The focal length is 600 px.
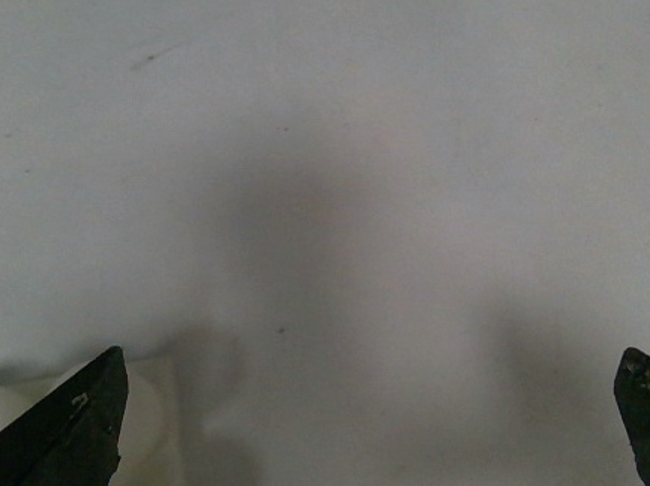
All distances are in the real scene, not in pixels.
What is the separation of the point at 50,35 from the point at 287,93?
0.099 m

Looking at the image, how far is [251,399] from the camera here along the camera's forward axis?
160mm

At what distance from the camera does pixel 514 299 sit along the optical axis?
0.170 meters

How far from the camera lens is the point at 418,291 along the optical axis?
0.172 metres

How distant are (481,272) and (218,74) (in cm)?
11.5

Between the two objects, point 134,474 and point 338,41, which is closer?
point 134,474

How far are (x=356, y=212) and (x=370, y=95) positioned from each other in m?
0.046

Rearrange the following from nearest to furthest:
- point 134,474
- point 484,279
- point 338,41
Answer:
point 134,474 → point 484,279 → point 338,41

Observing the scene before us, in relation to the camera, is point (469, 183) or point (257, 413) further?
point (469, 183)

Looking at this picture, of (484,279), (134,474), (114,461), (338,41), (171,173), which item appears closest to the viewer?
(114,461)

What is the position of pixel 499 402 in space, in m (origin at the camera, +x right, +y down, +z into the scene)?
(0.045, 0.042, 0.158)

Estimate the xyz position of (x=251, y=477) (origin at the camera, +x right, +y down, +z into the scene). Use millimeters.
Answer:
(-19, 59, 151)

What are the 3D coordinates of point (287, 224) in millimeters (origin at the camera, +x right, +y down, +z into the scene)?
(-12, -6, 184)

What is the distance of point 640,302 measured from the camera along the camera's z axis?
0.168 metres

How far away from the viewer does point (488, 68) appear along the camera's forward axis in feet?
0.685

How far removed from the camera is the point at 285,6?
0.741ft

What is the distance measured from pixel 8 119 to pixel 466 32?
0.167 meters

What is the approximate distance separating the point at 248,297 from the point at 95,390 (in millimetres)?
88

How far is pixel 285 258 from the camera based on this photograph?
0.586 ft

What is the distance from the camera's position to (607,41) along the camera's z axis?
21.3 cm

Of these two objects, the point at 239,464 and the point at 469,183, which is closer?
the point at 239,464

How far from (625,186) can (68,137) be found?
0.600 ft

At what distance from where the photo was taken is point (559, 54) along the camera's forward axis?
21.1cm
